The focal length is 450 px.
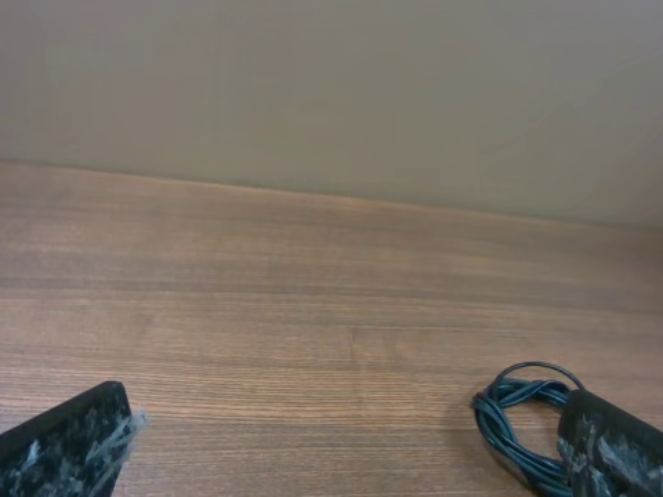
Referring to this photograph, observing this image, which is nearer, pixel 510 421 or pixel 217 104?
pixel 510 421

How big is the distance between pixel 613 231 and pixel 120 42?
0.72 m

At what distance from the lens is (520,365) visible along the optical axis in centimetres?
37.3

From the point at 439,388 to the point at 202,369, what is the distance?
0.18 m

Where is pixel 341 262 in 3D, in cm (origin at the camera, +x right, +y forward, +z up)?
(1.2, 47.7, -1.5)

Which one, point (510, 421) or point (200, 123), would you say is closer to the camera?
point (510, 421)

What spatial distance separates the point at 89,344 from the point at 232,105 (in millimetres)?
348

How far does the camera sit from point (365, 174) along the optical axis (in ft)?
2.07

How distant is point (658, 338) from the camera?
1.425ft

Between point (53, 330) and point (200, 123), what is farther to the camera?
point (200, 123)

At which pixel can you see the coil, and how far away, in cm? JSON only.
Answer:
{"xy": [515, 413], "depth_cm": 32.8}

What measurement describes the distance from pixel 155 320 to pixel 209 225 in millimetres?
167

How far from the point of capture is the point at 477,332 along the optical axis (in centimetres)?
40.6

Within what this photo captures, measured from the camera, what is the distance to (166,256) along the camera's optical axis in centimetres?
44.5

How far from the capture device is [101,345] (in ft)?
1.09

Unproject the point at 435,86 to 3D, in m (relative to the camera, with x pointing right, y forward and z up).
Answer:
(0.136, 0.576, 0.211)

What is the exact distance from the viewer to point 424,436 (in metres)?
0.30

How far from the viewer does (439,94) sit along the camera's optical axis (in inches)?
22.90
